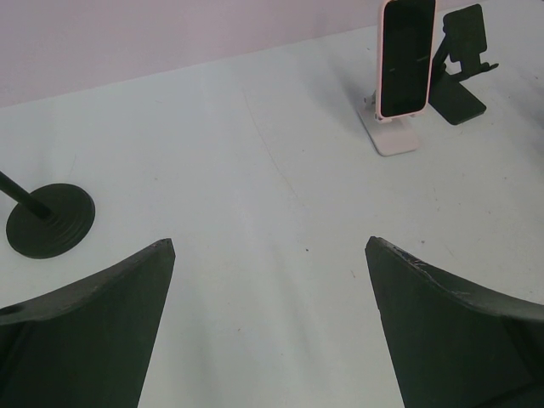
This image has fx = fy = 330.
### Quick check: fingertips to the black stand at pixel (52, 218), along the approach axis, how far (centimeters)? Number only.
18.7

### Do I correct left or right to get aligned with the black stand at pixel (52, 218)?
left

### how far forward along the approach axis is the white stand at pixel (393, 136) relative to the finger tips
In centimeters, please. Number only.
32.7

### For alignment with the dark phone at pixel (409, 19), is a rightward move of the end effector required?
yes

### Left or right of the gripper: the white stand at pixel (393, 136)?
right

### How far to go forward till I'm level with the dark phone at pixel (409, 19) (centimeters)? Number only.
35.8

